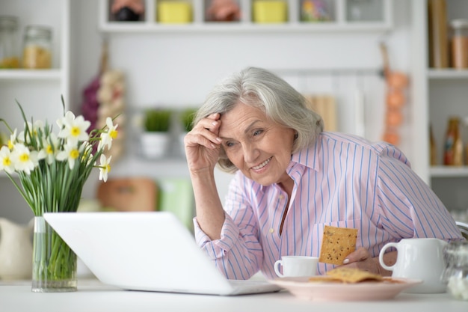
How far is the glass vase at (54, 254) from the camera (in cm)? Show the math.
Edges: (41, 216), (41, 292)
Physical span ≈ 14.6 cm
Span in pixels = 292 − 216 = 76 px
Focal length ≈ 680 px
Depth = focal length × physical span ÷ span in pixels = 680 × 14.6 ÷ 76 = 130.6 cm
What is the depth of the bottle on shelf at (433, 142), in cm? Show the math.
Edges: (431, 124), (432, 166)
Physical span ≈ 19.1 cm
Span in pixels = √((432 − 431)² + (166 − 124)²) = 42 px
Depth = focal length × physical span ÷ span in pixels = 680 × 19.1 ÷ 42 = 309.2 cm
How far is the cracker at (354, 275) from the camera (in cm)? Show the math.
Edges: (326, 273), (383, 278)
Physical span ≈ 9.3 cm
Span in pixels = √((383 − 326)² + (278 − 273)²) = 57 px
Depth = focal length × physical span ÷ span in pixels = 680 × 9.3 ÷ 57 = 110.9 cm
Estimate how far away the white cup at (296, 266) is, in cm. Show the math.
Edges: (274, 266), (317, 266)
Physical span ≈ 8.3 cm
Span in pixels = 317 − 274 = 43 px
Depth = focal length × physical span ÷ span in pixels = 680 × 8.3 ÷ 43 = 131.3 cm
